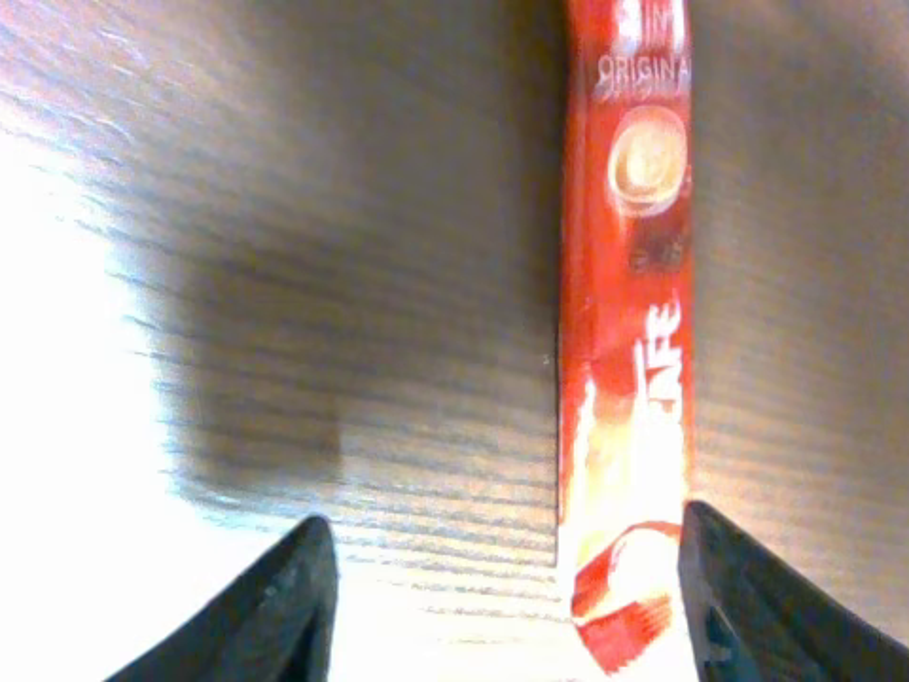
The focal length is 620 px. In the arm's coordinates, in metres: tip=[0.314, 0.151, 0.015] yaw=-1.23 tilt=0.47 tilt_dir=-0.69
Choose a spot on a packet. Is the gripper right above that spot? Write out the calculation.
Packet: at (625, 224)
Where the gripper would land: (435, 493)
Offset right in the image ~ 0.030 m
Offset up in the image ~ 0.051 m
Image right, in the arm's axes = (cos(yaw), sin(yaw)) = (cos(-1.23), sin(-1.23)) = (0.334, -0.942)
Image up, in the arm's axes = (-sin(yaw), cos(yaw)) = (0.942, 0.334)
Move = offset right * image right + offset up * image up = 0.030 * (0.334, -0.942) + 0.051 * (0.942, 0.334) = (0.058, -0.011) m
Goal = tip + move = (0.314, 0.151) + (0.058, -0.011) = (0.372, 0.140) m
Distance to move = sqrt(0.058**2 + (-0.011)**2) = 0.059 m
Lined up (within 0.02 m)? 0.059 >= 0.02, so no
